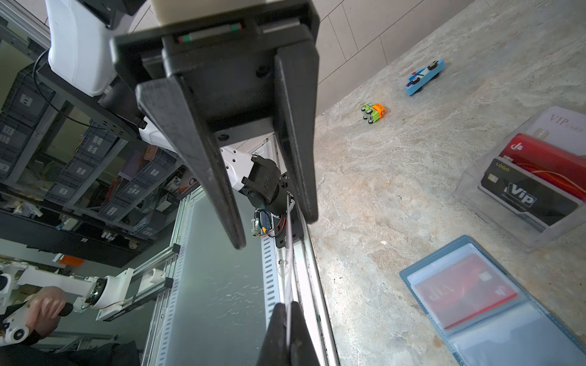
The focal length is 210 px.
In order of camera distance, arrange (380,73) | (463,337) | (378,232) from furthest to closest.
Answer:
(380,73) → (378,232) → (463,337)

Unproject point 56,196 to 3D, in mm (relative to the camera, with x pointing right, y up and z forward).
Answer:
(-2361, 20, 2148)

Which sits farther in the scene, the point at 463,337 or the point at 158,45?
the point at 463,337

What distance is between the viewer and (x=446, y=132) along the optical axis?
1.227 feet

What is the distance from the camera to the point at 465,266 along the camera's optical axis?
26.9cm

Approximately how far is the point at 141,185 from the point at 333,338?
2.54m

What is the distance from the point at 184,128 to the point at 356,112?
535mm

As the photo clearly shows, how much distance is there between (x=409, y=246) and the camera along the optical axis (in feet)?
1.08

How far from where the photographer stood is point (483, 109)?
0.35 meters

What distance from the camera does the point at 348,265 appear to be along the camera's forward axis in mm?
371

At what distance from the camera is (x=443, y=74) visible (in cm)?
43.2

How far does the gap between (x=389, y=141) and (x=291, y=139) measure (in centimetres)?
41.4

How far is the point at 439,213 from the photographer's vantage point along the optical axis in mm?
324

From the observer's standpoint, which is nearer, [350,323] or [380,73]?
[350,323]

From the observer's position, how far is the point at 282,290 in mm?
421

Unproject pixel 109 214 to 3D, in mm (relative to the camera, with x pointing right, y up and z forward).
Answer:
(-2073, -188, 2469)

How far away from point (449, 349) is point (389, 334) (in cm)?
6.8
